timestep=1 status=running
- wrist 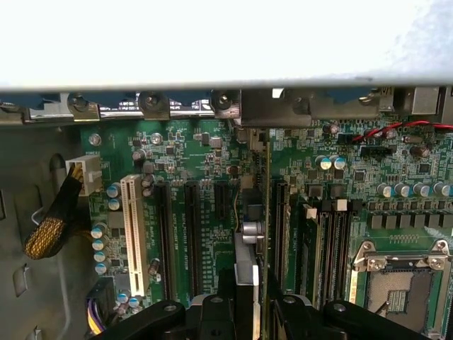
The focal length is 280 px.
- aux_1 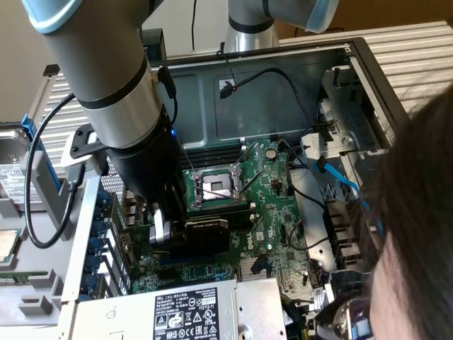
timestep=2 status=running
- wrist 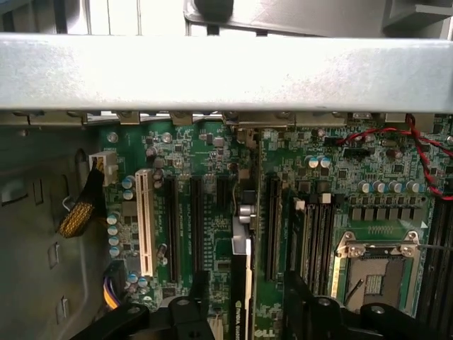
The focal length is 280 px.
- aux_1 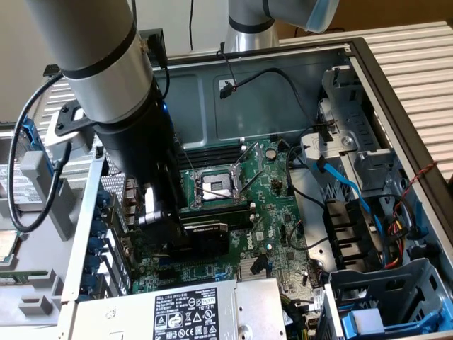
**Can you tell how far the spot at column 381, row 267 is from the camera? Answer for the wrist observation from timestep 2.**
About 24.2 centimeters from the camera.

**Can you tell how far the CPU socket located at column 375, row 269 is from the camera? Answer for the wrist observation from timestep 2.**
Around 24.2 centimeters.

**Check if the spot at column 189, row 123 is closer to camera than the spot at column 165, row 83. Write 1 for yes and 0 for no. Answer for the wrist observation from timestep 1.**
0

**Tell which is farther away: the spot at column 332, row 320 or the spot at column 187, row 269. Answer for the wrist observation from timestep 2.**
I'd go with the spot at column 187, row 269.

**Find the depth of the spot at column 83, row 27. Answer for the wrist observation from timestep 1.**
Depth: 3.6 centimeters.

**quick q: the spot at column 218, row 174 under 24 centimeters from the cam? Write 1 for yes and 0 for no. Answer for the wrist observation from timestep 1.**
1

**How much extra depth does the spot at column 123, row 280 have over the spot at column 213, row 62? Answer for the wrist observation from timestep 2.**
The gap is 16.8 centimeters.

